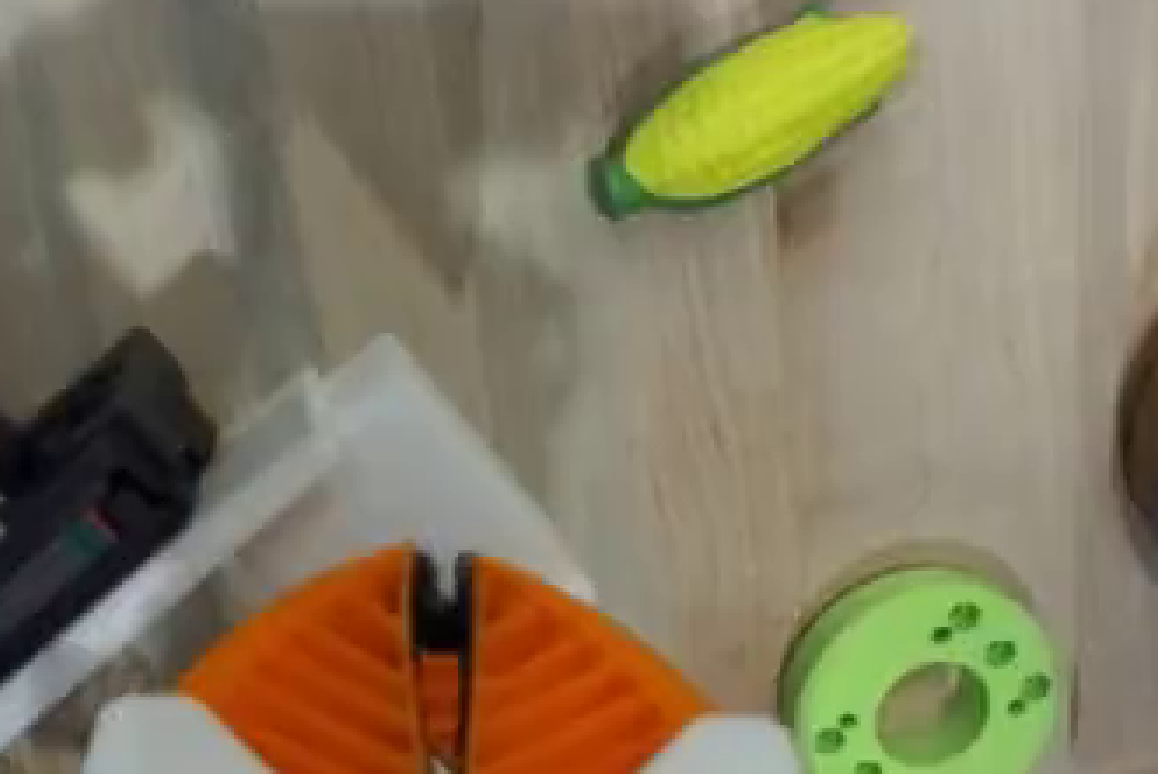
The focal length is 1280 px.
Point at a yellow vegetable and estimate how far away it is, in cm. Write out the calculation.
Position in the image: (753, 106)
Opposite edges: (721, 53), (782, 175)
Size in pixels = √((782 − 721)² + (175 − 53)²) = 136 px
Actual size ≈ 3.6 cm
Distance from the camera = focal length × actual size / size in pixels = 1280 × 3.6 / 136 = 33.9 cm
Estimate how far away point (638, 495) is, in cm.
40.0
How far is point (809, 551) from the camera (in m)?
0.41
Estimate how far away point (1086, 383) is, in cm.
40.0
